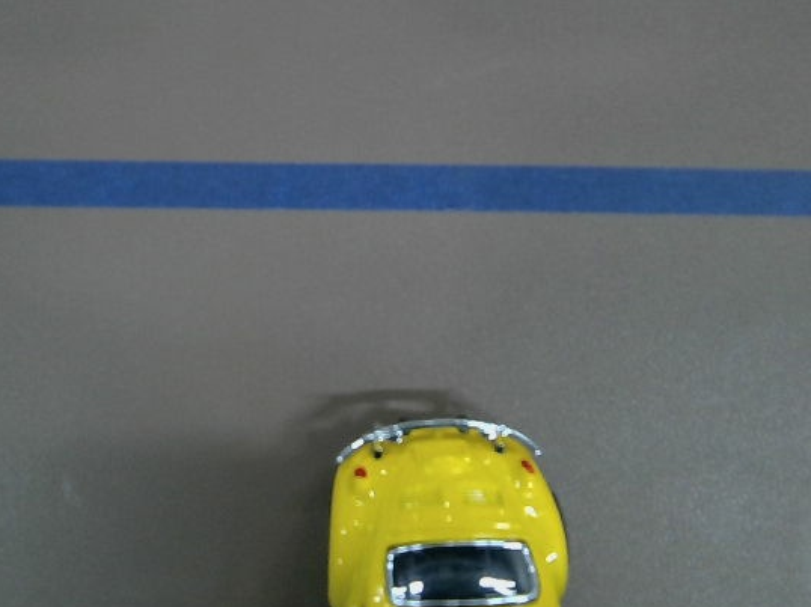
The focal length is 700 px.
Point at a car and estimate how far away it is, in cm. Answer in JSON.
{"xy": [451, 558], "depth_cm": 12.1}
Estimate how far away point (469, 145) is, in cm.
15.4
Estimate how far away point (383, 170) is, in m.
0.154
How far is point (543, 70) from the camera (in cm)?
15.4
